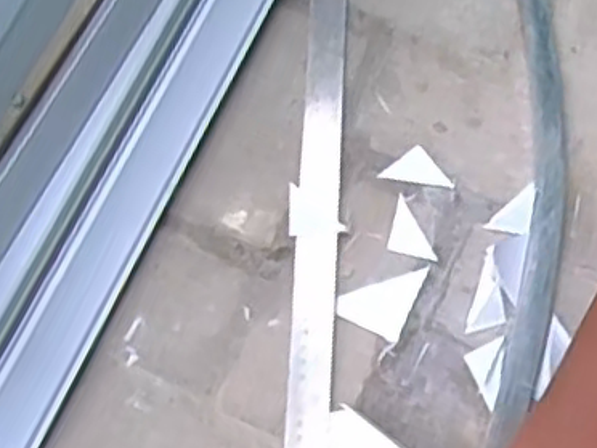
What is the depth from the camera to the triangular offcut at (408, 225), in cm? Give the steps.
Opposite edges: (398, 195), (436, 262)
True span parallel to the image plane ≈ 5.6 cm
Apparent span = √((436 − 398)² + (262 − 195)²) = 77 px
Focal length ≈ 920 px
Depth = focal length × true span / apparent span = 920 × 5.6 / 77 = 66.9 cm
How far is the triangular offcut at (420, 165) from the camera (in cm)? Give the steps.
Opposite edges: (378, 174), (454, 188)
True span parallel to the image plane ≈ 5.7 cm
Apparent span = √((454 − 378)² + (188 − 174)²) = 77 px
Depth = focal length × true span / apparent span = 920 × 5.7 / 77 = 68.1 cm
